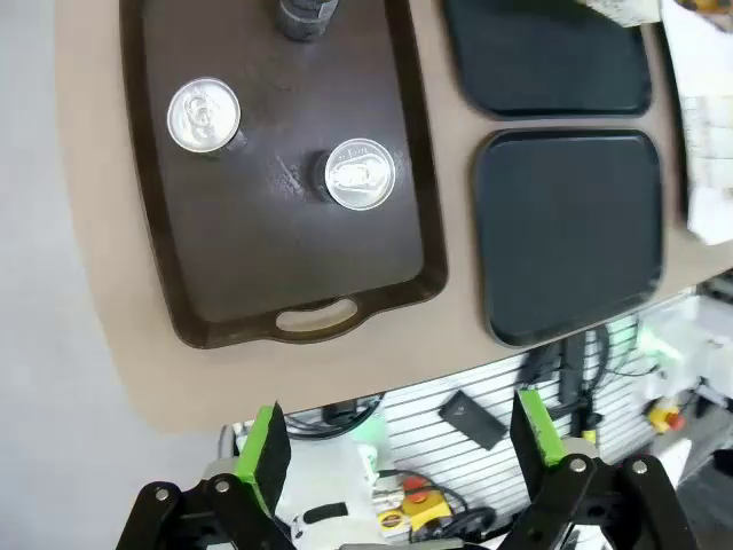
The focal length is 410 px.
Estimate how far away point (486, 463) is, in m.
0.755
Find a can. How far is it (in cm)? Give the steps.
Location: (360, 174)
Edges: (324, 174), (395, 174)
Size in the image = 395 − 324 = 71 px
True size ≈ 5.2 cm
Depth = focal length × true size / size in the image = 410 × 5.2 / 71 = 30.0 cm
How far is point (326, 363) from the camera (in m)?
0.456
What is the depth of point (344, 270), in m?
0.426
